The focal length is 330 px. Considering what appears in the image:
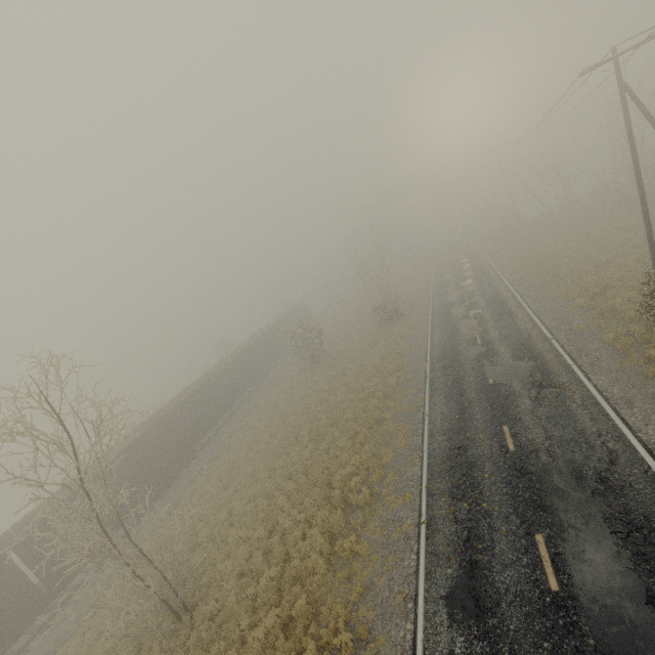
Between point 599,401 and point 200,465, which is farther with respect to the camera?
point 200,465

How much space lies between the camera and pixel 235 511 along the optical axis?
59.8ft

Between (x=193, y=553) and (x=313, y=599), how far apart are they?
8.25 m

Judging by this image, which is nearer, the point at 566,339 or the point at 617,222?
the point at 566,339

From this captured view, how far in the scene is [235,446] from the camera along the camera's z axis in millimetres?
26641

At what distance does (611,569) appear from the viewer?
8.12 metres

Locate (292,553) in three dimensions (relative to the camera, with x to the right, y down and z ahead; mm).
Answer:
(-1506, 9625, 13969)

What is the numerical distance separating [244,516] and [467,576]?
12403 mm

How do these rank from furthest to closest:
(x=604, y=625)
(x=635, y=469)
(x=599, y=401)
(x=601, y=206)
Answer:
(x=601, y=206) → (x=599, y=401) → (x=635, y=469) → (x=604, y=625)

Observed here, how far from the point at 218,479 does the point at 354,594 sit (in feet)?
49.6

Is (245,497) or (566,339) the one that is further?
(245,497)

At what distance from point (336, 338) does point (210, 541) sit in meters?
28.3

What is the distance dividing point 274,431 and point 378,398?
8703mm

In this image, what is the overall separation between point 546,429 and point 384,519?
7355 millimetres

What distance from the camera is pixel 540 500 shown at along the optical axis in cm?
1049

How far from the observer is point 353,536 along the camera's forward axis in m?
12.5

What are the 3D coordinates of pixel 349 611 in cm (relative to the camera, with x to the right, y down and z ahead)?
(71, 921, 1062)

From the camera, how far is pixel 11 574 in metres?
16.2

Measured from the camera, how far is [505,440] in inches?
528

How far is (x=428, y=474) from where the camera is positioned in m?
14.0

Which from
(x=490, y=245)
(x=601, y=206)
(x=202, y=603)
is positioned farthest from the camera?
(x=490, y=245)
